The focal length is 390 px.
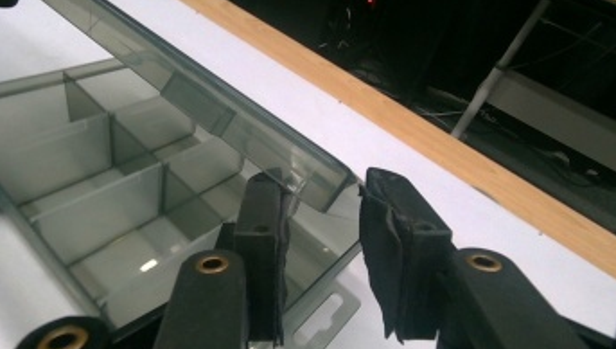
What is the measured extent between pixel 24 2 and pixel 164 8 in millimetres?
129

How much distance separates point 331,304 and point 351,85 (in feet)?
1.041

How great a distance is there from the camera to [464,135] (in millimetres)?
1740

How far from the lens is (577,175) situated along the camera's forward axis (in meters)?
1.811

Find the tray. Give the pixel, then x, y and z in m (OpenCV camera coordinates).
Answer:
[74,177], at (-0.133, 0.002, 0.217)

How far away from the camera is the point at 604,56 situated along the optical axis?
58.00 inches

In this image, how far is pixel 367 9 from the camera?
6.090ft

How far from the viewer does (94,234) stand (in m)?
0.184

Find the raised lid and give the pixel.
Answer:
[182,76]

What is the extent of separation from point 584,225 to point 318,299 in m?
0.325

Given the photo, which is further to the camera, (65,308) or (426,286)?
(65,308)

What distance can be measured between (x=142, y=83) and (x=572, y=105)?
62.32 inches

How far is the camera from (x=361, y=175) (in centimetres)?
30.3

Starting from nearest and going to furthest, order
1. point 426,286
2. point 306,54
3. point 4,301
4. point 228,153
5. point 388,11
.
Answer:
point 426,286
point 4,301
point 228,153
point 306,54
point 388,11

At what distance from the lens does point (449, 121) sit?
182.2 centimetres

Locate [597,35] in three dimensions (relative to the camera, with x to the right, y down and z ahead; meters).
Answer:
(1.032, -0.498, 1.434)

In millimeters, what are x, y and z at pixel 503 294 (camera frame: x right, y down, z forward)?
(30, 19, 61)

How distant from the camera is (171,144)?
26.5 cm

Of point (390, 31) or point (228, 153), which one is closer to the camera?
point (228, 153)
